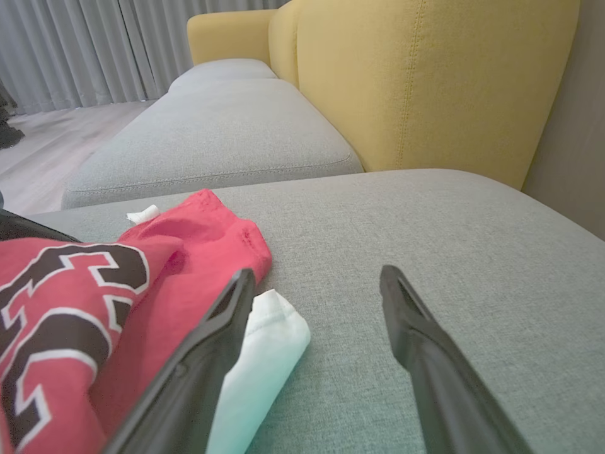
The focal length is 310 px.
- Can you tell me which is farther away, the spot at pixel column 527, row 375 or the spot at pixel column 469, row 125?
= spot at pixel column 469, row 125
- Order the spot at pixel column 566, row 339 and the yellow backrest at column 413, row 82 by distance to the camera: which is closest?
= spot at pixel column 566, row 339
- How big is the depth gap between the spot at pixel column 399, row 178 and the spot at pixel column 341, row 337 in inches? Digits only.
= 9.3
